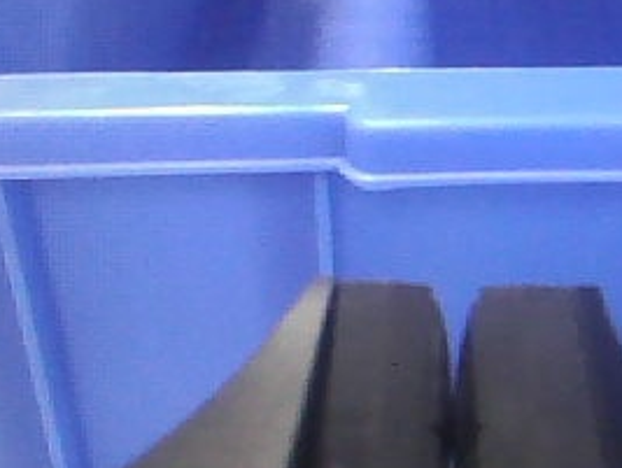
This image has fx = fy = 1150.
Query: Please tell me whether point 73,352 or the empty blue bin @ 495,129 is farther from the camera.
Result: point 73,352
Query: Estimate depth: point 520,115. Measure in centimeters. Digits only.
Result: 22.6
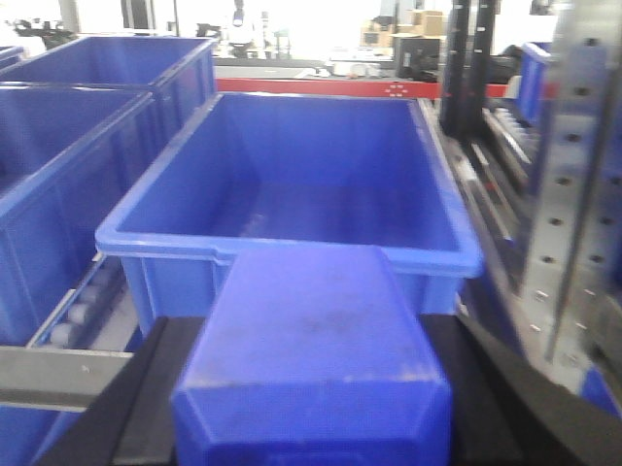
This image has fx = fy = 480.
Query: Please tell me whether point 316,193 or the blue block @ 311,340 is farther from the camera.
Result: point 316,193
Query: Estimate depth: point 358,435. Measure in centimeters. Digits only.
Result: 6.2
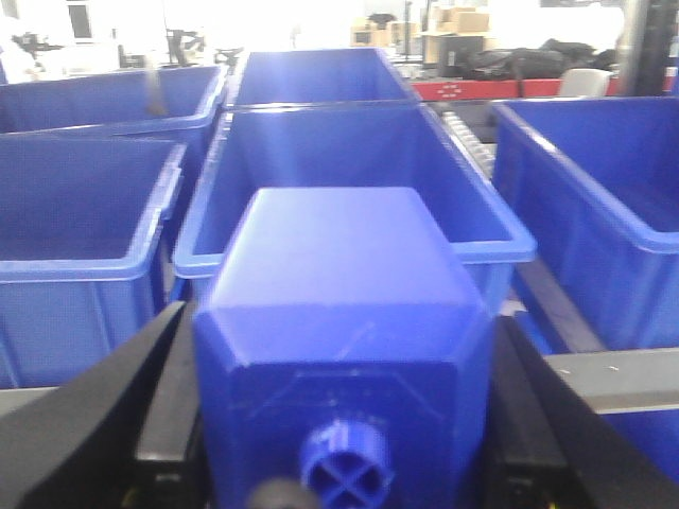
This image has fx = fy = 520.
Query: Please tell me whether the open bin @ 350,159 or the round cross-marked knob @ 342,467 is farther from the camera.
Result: open bin
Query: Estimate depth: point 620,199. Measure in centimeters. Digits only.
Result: 91.1
